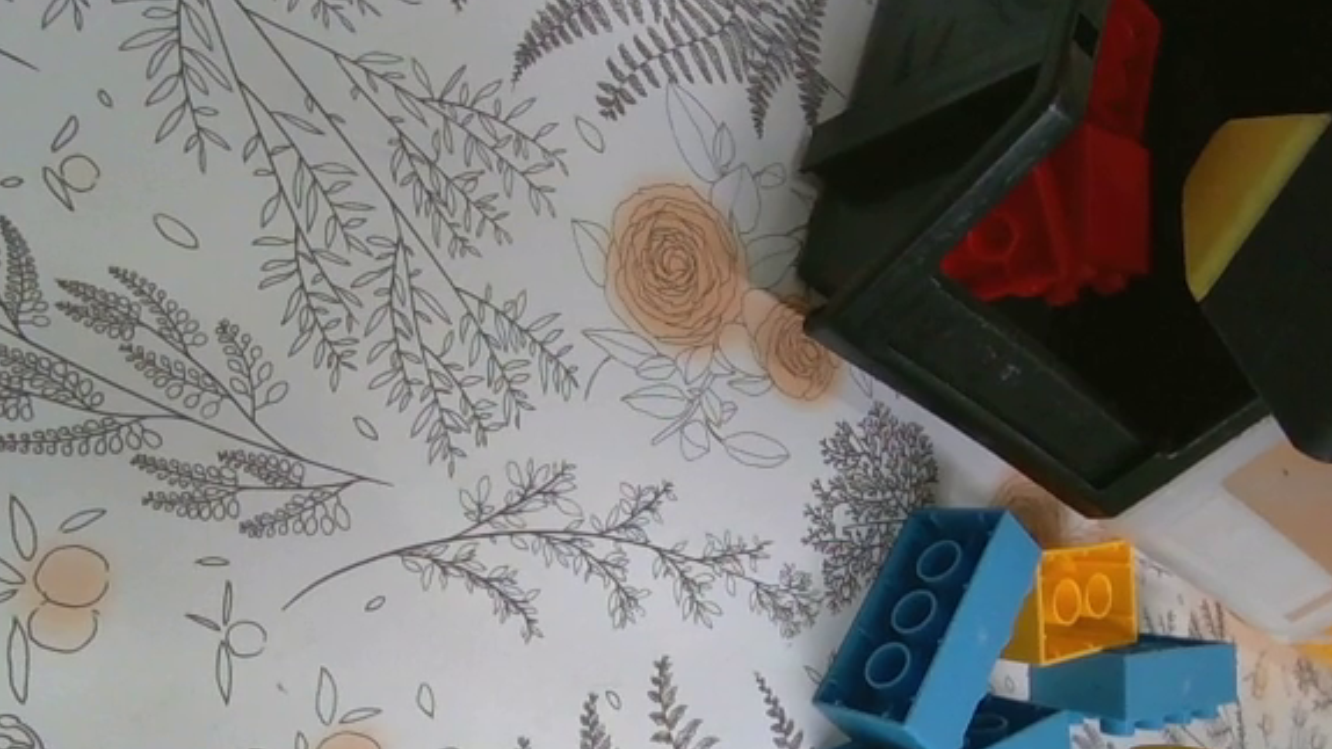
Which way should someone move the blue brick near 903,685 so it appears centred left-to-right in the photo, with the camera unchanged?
left
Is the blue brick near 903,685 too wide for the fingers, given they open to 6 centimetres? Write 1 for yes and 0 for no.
0
